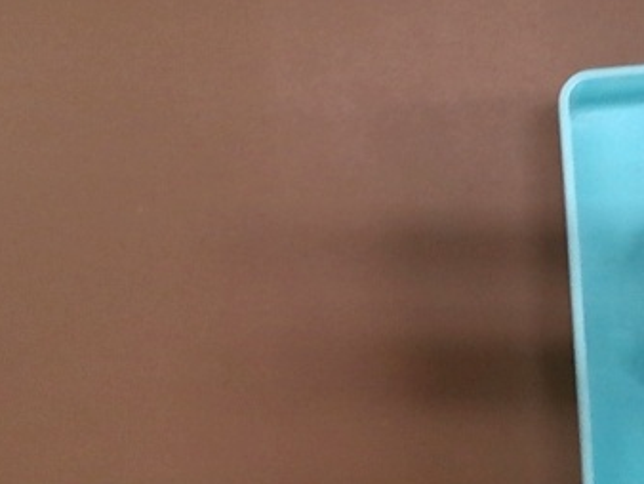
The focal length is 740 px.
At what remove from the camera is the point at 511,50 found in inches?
17.04

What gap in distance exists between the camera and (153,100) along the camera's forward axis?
488 millimetres

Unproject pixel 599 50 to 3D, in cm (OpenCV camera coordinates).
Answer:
(16.3, -11.3, 42.1)

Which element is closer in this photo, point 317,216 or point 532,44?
point 532,44

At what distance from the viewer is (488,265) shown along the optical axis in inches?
17.75

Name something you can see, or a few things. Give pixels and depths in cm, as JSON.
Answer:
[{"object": "box", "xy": [623, 357], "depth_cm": 43.8}]

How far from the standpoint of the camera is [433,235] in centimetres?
45.7

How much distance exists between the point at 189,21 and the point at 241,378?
0.764 ft

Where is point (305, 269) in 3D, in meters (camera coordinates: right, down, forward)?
(-0.010, 0.018, 0.478)

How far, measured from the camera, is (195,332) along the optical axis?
501 mm

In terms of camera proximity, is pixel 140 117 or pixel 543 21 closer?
pixel 543 21

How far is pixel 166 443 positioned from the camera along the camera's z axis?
516 mm

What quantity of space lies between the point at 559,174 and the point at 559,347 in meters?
0.107

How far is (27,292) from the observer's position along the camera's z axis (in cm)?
52.6

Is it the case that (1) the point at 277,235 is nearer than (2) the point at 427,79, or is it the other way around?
(2) the point at 427,79

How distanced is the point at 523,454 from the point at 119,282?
289mm

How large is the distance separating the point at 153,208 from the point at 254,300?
3.54 inches

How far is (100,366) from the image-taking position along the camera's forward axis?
52.0 centimetres
